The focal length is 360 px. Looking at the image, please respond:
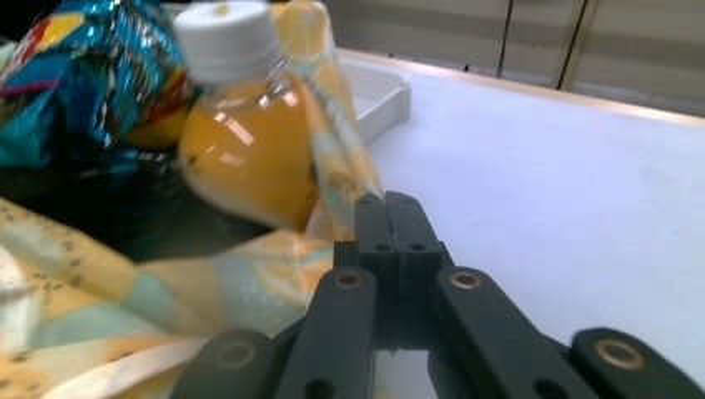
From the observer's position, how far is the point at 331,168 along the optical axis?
0.387 feet

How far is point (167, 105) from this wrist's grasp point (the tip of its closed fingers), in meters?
0.103

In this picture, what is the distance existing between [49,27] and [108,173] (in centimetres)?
5.5

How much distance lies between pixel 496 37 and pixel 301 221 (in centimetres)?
144.6

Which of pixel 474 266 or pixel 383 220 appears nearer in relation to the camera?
pixel 383 220

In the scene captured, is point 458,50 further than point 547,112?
Yes

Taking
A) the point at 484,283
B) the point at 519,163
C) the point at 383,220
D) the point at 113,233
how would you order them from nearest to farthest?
the point at 484,283 → the point at 383,220 → the point at 113,233 → the point at 519,163

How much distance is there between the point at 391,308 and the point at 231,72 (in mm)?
71

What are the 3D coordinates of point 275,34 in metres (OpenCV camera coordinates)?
(-0.021, -0.044, 0.097)

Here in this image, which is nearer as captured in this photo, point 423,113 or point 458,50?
point 423,113

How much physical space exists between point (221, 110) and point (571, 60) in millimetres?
1538

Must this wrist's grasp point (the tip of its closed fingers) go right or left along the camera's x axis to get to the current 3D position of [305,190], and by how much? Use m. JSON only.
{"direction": "left", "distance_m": 0.024}

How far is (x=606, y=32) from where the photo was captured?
1203 millimetres

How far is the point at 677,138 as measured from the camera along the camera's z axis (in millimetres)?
315

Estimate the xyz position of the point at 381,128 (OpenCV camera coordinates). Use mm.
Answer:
(29, -69, 357)

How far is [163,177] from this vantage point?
0.524 feet

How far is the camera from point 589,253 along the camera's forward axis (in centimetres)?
23.5

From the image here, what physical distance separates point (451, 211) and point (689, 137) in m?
0.234

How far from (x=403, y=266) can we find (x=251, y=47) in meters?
0.066

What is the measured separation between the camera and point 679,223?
0.246m

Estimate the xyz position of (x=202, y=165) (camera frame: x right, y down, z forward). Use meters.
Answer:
(-0.051, -0.011, 0.122)

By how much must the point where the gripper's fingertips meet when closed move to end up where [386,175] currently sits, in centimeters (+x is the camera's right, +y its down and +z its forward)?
(2.1, -2.7, 20.2)

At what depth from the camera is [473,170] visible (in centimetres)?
30.9

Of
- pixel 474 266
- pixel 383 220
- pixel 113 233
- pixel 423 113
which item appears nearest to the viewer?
pixel 383 220

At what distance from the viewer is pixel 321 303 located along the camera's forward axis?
6.3cm

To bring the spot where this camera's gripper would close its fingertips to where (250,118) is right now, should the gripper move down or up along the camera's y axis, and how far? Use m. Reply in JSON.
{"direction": "up", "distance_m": 0.029}

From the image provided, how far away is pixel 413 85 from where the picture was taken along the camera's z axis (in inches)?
17.19
